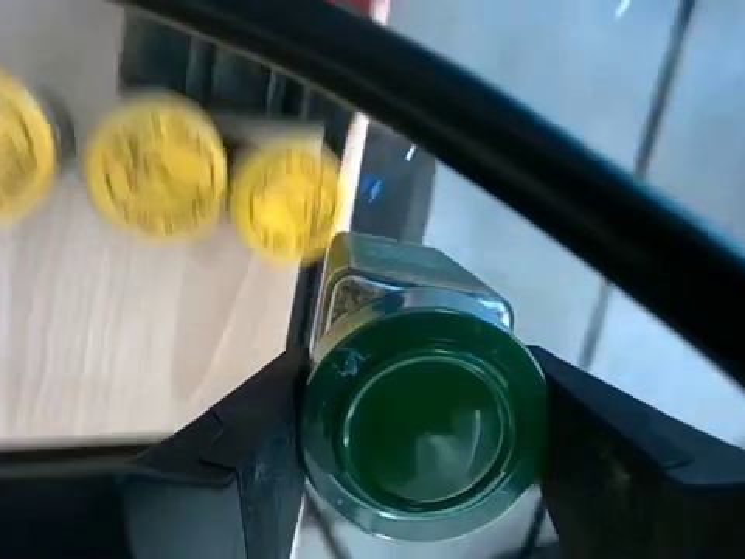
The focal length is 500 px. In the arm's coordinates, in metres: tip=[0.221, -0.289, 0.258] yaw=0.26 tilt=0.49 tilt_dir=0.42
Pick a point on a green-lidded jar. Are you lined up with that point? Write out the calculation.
Green-lidded jar: at (424, 410)
Going straight down, the gripper lands at: (417, 368)
Error right in the picture ≈ -0.013 m
Error up in the picture ≈ 0.003 m
Picture right, in the arm's axes = (cos(yaw), sin(yaw)) = (cos(0.26), sin(0.26)) = (0.966, 0.257)
Picture up, in the arm's axes = (-sin(yaw), cos(yaw)) = (-0.257, 0.966)
Move = error right · picture right + error up · picture up = -0.013 · (0.966, 0.257) + 0.003 · (-0.257, 0.966) = (-0.013, 0.000) m
Target = tip + move = (0.221, -0.289) + (-0.013, 0.000) = (0.208, -0.289) m
Distance to move = √((-0.013)² + 0.000²) = 0.013 m
Lined up (within 0.02 m)? 0.013 < 0.02, so yes
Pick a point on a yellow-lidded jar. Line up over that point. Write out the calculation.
Yellow-lidded jar: at (154, 160)
Going straight down, the gripper lands at: (417, 368)
Error right in the picture ≈ -0.039 m
Error up in the picture ≈ 0.040 m
Picture right, in the arm's axes = (cos(yaw), sin(yaw)) = (cos(0.26), sin(0.26)) = (0.966, 0.257)
Picture up, in the arm's axes = (-sin(yaw), cos(yaw)) = (-0.257, 0.966)
Move = error right · picture right + error up · picture up = -0.039 · (0.966, 0.257) + 0.040 · (-0.257, 0.966) = (-0.048, 0.029) m
Target = tip + move = (0.221, -0.289) + (-0.048, 0.029) = (0.173, -0.260) m
Distance to move = √((-0.048)² + 0.029²) = 0.056 m
Lined up already (within 0.02 m)? 0.056 ≥ 0.02, so no
